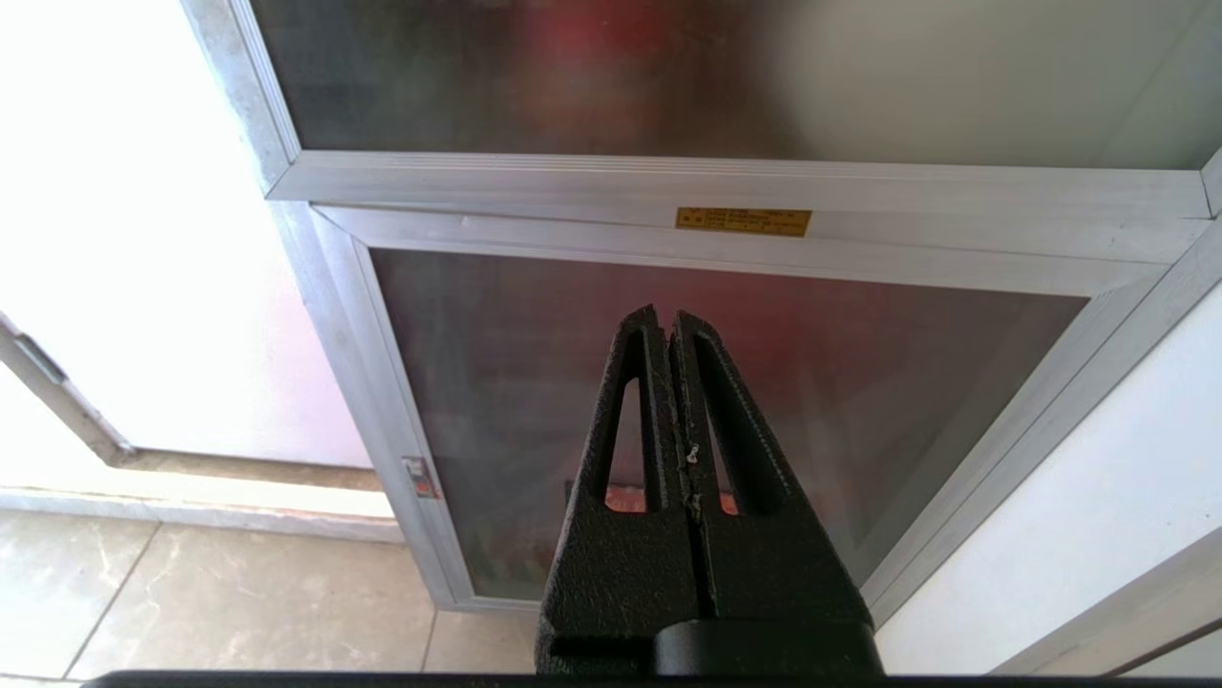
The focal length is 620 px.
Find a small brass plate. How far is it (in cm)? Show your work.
Position in the image: (744, 222)
Opposite edges: (675, 220), (809, 223)
Span in pixels = √((809 - 675)² + (223 - 220)²) = 134 px
Real span ≈ 8.9 cm
Depth = focal length · real span / span in pixels = 620 · 8.9 / 134 = 41.2 cm
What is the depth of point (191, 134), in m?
0.670
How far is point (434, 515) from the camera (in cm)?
78.2
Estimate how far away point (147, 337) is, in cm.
92.5
